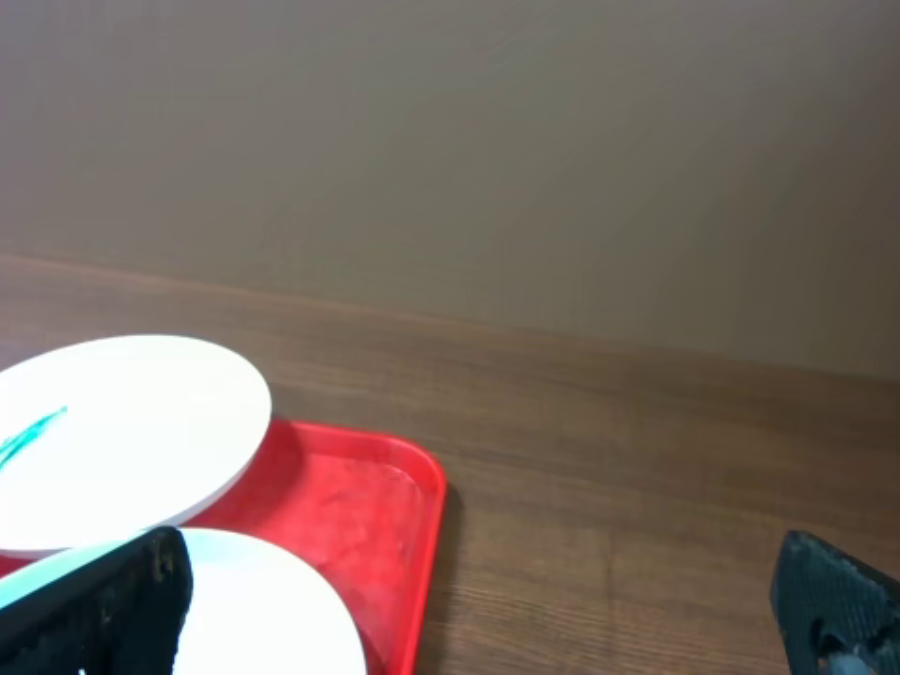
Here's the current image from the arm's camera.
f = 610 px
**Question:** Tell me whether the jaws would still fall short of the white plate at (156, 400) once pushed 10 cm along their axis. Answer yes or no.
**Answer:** yes

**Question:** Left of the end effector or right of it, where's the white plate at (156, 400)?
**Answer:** left

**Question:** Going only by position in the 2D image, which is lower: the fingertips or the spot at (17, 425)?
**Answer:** the fingertips

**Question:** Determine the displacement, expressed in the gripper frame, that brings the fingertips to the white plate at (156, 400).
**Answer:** 22.5 cm to the left, 14.2 cm down and 28.6 cm forward

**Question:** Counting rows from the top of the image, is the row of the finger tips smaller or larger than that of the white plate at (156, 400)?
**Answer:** larger

